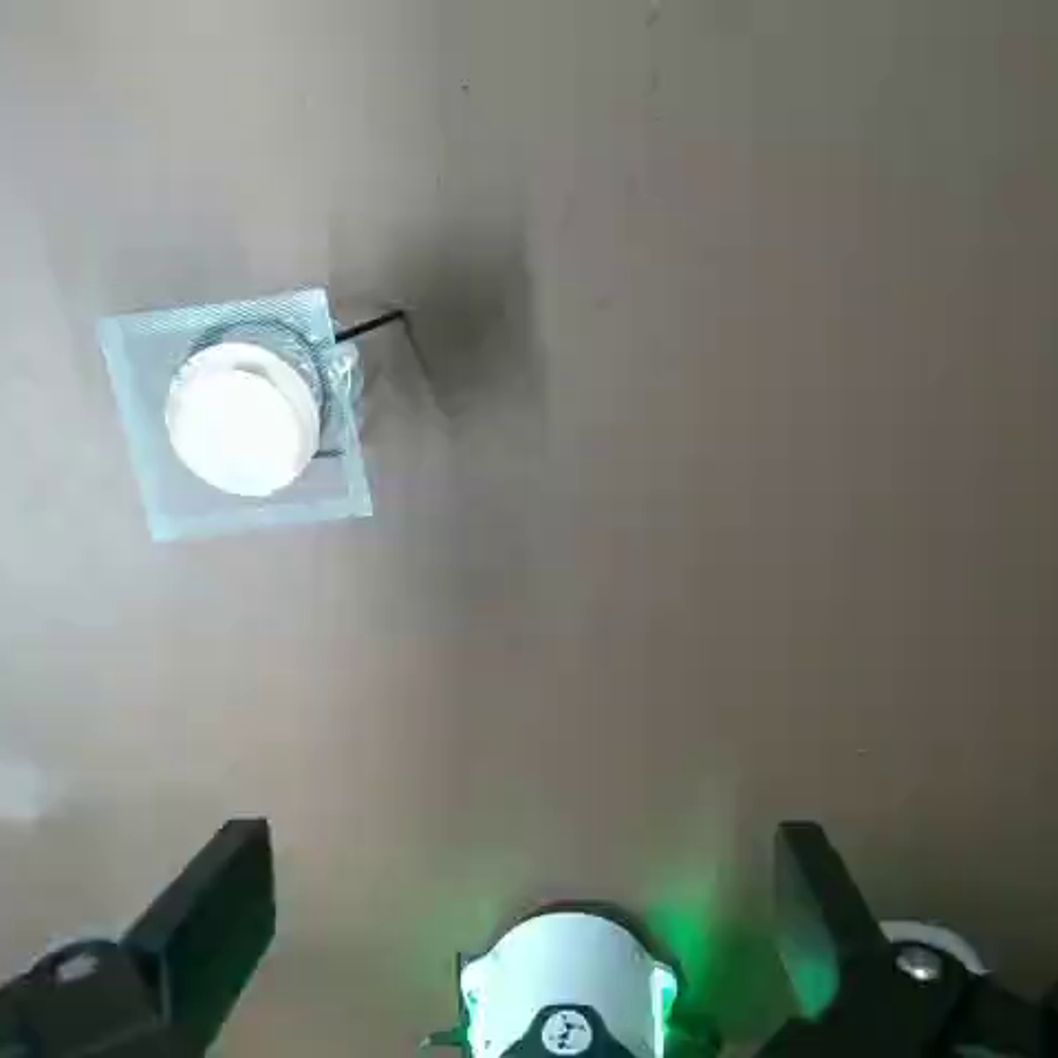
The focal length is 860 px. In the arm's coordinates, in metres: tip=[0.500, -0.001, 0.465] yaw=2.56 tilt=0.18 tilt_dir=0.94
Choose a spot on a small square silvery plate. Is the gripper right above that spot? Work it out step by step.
Small square silvery plate: at (146, 347)
Where the gripper would land: (573, 417)
Gap right in the picture: about -0.227 m
Gap up in the picture: about 0.061 m
Picture right, in the arm's axes = (cos(yaw), sin(yaw)) = (cos(2.56), sin(2.56)) = (-0.836, 0.549)
Picture up, in the arm's axes = (-sin(yaw), cos(yaw)) = (-0.549, -0.836)
Move = gap right * picture right + gap up * picture up = -0.227 * (-0.836, 0.549) + 0.061 * (-0.549, -0.836) = (0.156, -0.176) m
Target = tip + move = (0.500, -0.001) + (0.156, -0.176) = (0.656, -0.177) m
Distance to move = sqrt(0.156^2 + (-0.176)^2) = 0.235 m
Lined up (within 0.02 m)? 0.235 >= 0.02, so no
